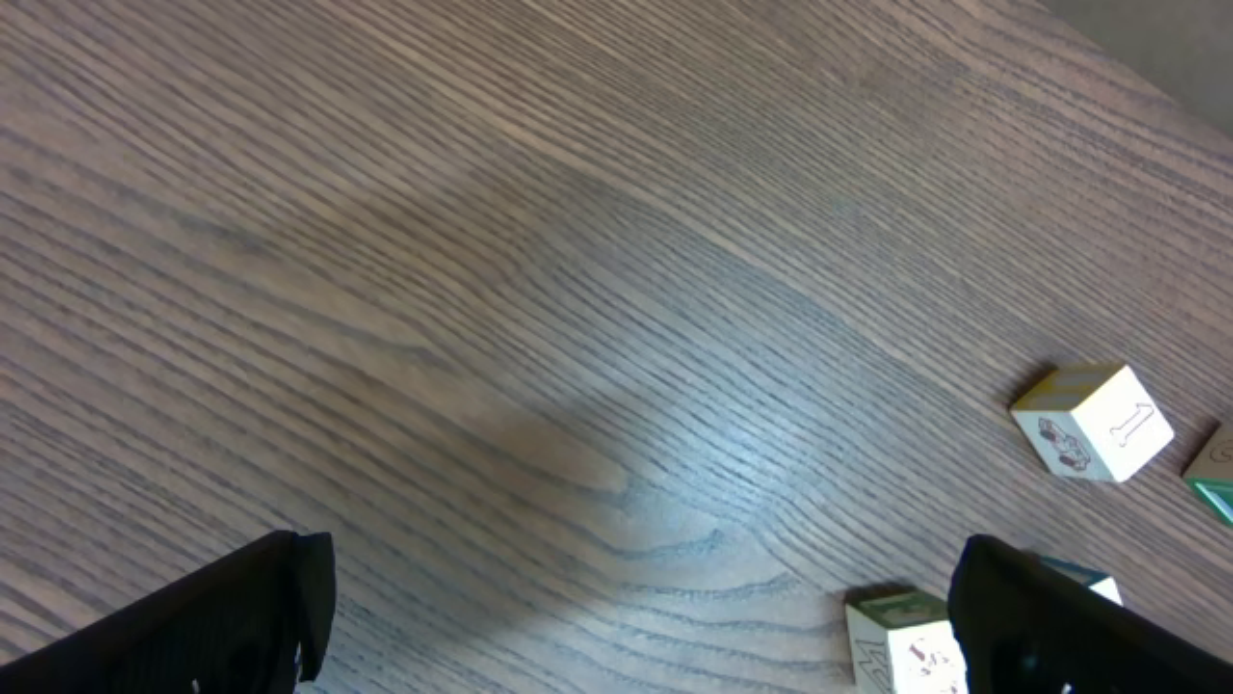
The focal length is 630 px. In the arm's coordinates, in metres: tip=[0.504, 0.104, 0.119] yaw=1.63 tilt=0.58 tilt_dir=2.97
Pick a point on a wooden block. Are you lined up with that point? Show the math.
Wooden block: pixel (1205, 482)
Going straight down, the gripper lands at: (563, 484)
Error right in the image ≈ 0.248 m
Error up in the image ≈ -0.001 m
Image right, in the arm's axes = (cos(yaw), sin(yaw)) = (cos(1.63), sin(1.63)) = (-0.059, 0.998)
Image up, in the arm's axes = (-sin(yaw), cos(yaw)) = (-0.998, -0.059)
Move = error right × image right + error up × image up = 0.248 × (-0.059, 0.998) + (-0.001) × (-0.998, -0.059) = (-0.014, 0.248) m
Target = tip + move = (0.504, 0.104) + (-0.014, 0.248) = (0.490, 0.352) m
Length of the move = √((-0.014)² + 0.248²) = 0.248 m
Lined up (within 0.02 m)? 0.248 ≥ 0.02, so no
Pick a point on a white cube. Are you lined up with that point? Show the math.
White cube: pixel (1089, 417)
Going straight down, the gripper lands at: (563, 484)
Error right in the image ≈ 0.177 m
Error up in the image ≈ 0.025 m
Image right, in the arm's axes = (cos(yaw), sin(yaw)) = (cos(1.63), sin(1.63)) = (-0.059, 0.998)
Image up, in the arm's axes = (-sin(yaw), cos(yaw)) = (-0.998, -0.059)
Move = error right × image right + error up × image up = 0.177 × (-0.059, 0.998) + 0.025 × (-0.998, -0.059) = (-0.035, 0.175) m
Target = tip + move = (0.504, 0.104) + (-0.035, 0.175) = (0.469, 0.279) m
Length of the move = √((-0.035)² + 0.175²) = 0.178 m
Lined up (within 0.02 m)? 0.178 ≥ 0.02, so no
